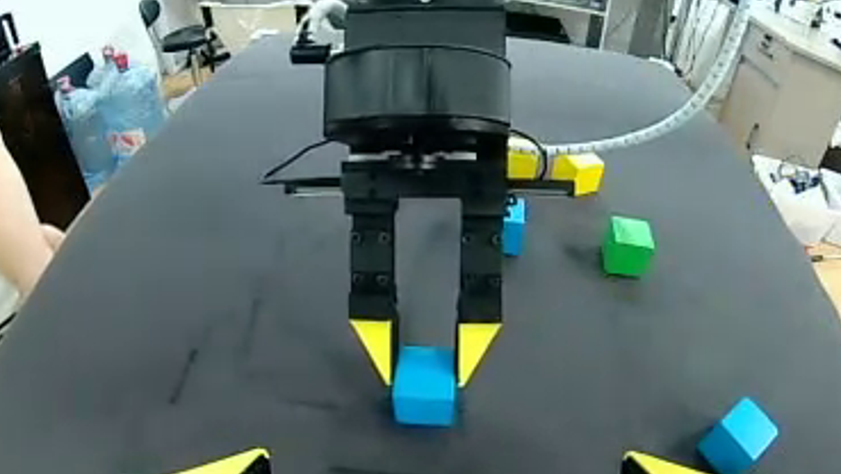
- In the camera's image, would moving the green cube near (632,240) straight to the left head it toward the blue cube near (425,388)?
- Yes
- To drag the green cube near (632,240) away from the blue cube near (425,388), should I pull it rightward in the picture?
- Yes
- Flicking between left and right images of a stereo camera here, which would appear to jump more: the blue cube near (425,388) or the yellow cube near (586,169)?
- The blue cube
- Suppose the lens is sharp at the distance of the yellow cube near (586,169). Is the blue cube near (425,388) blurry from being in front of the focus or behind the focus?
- In front of the focus
